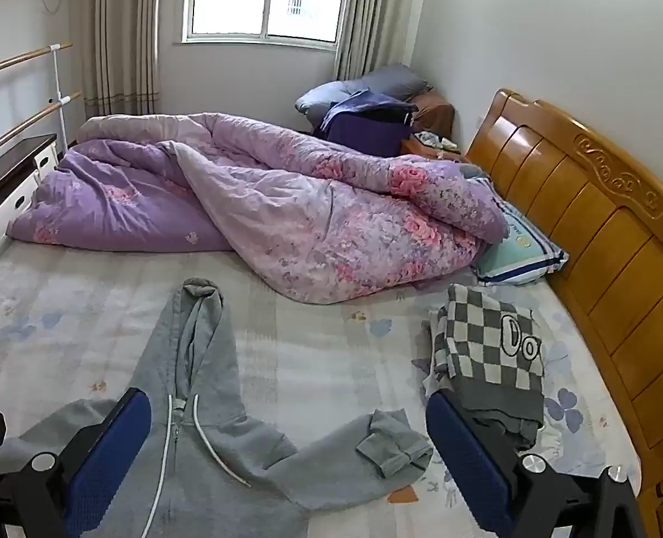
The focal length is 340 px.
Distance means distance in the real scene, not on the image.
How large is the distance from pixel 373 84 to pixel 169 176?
6.357ft

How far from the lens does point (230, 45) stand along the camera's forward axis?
2.49 meters

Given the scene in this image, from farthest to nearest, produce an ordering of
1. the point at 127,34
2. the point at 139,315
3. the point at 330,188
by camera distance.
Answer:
1. the point at 127,34
2. the point at 330,188
3. the point at 139,315

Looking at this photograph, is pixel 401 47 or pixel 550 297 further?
pixel 401 47

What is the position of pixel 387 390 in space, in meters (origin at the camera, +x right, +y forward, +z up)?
(0.133, 0.755, -0.273)

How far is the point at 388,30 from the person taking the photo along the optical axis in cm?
251.5

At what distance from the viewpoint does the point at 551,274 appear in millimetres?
1198

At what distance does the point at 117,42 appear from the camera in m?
2.17

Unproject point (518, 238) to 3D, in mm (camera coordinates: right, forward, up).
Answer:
(727, 1207, 130)

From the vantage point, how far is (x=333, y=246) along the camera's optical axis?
935 millimetres

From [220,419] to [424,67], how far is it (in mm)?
2972

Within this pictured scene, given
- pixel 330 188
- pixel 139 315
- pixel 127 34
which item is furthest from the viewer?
pixel 127 34

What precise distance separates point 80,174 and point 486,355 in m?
1.43

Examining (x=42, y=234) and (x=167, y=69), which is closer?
(x=42, y=234)

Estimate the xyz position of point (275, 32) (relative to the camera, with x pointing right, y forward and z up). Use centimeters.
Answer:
(-42.1, 257.7, 215.3)

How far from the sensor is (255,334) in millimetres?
791

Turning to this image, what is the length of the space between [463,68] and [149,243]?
7.454ft

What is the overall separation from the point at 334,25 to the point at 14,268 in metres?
3.08

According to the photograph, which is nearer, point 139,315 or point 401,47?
point 139,315

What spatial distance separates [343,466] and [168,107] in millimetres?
3218

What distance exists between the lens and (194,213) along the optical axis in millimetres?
965

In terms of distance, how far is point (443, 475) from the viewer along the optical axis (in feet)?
2.02

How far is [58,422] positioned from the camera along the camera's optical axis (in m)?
0.49
